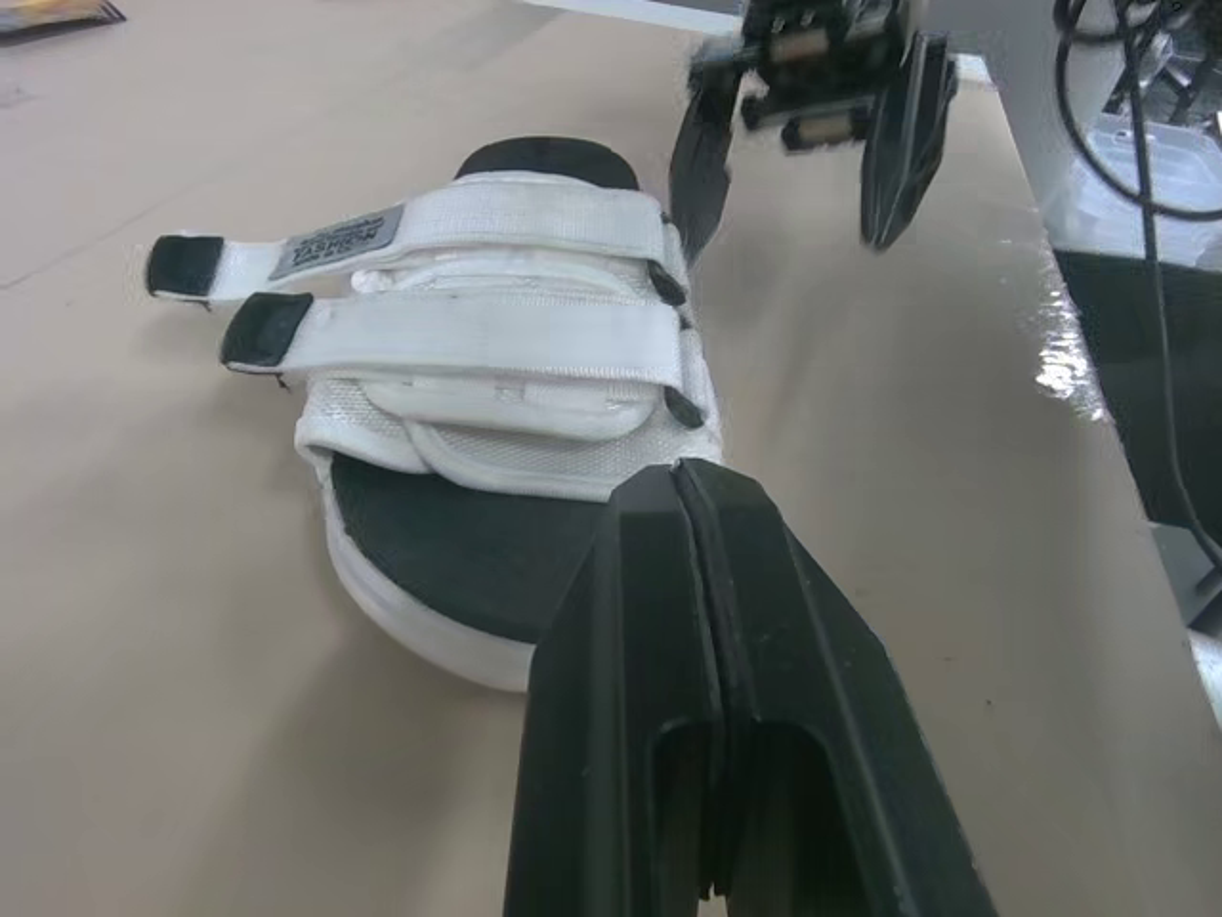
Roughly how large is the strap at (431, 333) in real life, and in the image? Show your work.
Actual span: about 11.1 cm
Endpoints: (228, 329), (679, 340)
Span in pixels = sqrt((679 - 228)^2 + (340 - 329)^2) = 451 px
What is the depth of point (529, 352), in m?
0.165
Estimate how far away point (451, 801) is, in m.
0.145
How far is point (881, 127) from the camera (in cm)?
22.8
